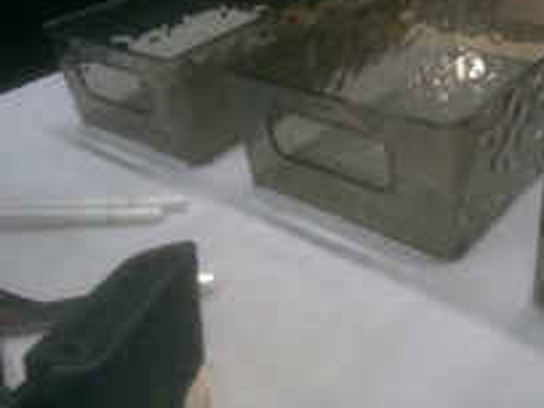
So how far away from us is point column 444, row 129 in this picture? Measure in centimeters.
In camera coordinates, point column 444, row 129 has a depth of 24.0 cm.

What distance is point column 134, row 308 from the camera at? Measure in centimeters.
Point column 134, row 308 is at a depth of 7.8 cm.

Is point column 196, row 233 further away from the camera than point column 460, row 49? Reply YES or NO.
NO

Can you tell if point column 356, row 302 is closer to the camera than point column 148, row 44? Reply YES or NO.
YES

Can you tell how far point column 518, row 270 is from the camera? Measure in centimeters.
Looking through the camera, point column 518, row 270 is about 26.6 cm away.

